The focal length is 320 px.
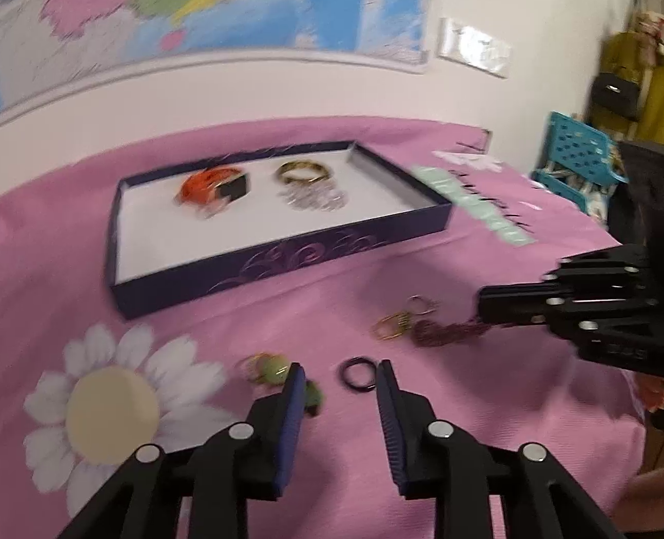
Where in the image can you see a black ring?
[358, 373]

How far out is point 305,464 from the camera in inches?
4.93

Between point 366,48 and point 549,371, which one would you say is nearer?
point 549,371

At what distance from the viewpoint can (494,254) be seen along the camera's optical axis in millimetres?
280

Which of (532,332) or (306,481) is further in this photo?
(532,332)

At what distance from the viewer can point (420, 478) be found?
0.06m

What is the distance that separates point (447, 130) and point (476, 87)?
5.73 inches

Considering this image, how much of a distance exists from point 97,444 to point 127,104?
1.272 ft

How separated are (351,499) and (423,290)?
0.16 metres

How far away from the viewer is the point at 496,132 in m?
0.69

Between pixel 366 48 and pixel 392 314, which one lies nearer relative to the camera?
pixel 392 314

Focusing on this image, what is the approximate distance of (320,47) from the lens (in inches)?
15.25

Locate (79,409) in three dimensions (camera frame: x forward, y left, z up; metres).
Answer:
(0.122, 0.144, -0.075)

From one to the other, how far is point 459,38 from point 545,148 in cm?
61.3

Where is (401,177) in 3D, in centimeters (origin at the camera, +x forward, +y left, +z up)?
(34.4, -7.8, 10.6)

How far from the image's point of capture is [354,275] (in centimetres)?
23.5

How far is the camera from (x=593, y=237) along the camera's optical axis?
1.149ft

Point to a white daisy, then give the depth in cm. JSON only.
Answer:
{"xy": [106, 411], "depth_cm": 12.7}

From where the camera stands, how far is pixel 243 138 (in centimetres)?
40.1
